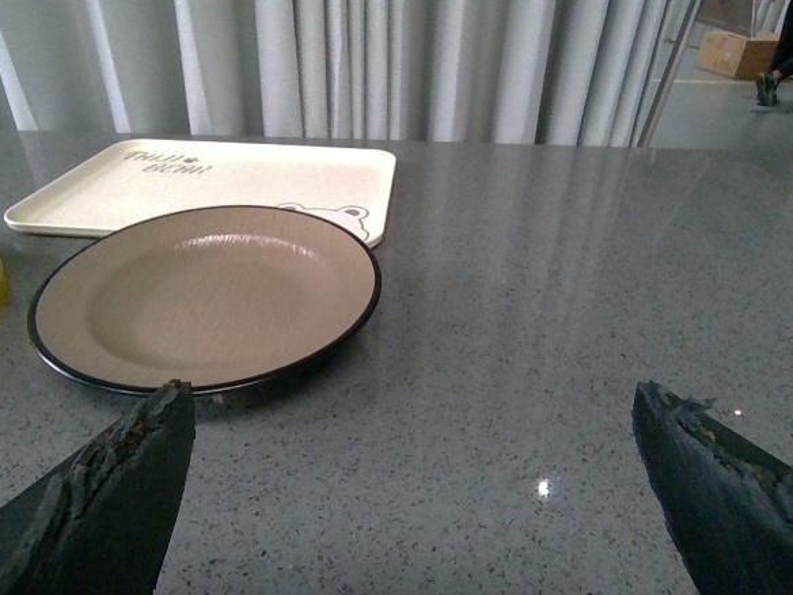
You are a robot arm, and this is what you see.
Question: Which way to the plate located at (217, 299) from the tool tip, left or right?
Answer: left

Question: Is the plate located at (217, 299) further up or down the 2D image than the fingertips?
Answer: up

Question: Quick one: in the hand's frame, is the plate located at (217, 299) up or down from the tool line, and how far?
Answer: 0.143 m down

